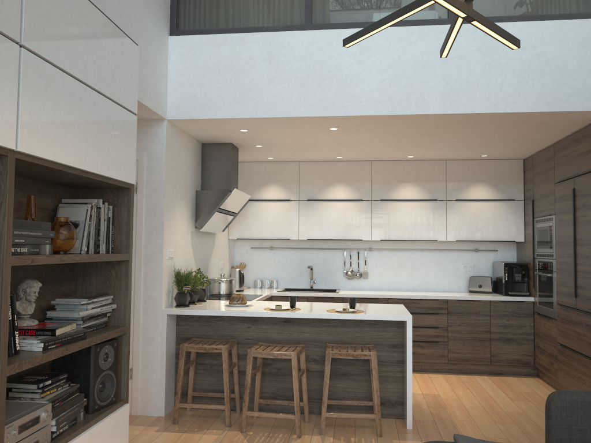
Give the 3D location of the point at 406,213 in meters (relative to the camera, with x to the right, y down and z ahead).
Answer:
(1.30, -0.09, 5.98)

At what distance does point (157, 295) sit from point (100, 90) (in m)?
2.10

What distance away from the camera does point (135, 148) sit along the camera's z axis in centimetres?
282

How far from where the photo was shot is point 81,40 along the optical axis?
2272 millimetres

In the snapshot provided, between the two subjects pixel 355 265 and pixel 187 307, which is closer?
pixel 187 307

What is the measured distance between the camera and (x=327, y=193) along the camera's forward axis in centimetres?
611

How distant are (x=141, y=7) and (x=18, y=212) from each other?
203 cm

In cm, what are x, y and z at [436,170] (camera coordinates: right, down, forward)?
(165, -60, 597)

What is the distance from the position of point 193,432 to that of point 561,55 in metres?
3.92

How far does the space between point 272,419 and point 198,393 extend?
2.16ft

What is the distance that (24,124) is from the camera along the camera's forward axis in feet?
6.19

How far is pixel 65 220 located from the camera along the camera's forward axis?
2.38 metres

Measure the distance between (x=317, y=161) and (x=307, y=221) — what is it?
2.40 feet

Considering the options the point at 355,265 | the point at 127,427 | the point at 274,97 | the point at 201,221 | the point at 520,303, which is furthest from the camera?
the point at 355,265

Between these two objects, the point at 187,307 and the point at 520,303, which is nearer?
the point at 187,307

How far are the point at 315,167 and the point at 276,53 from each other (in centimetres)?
217

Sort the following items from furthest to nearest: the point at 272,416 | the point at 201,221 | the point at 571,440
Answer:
the point at 201,221, the point at 272,416, the point at 571,440

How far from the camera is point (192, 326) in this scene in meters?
4.32

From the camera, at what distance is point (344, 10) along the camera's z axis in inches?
163

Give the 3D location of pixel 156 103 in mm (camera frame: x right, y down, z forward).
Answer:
(-1087, -920, 3991)

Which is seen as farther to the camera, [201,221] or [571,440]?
[201,221]

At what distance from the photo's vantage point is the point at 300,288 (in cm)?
641

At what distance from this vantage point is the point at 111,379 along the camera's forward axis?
2.66m
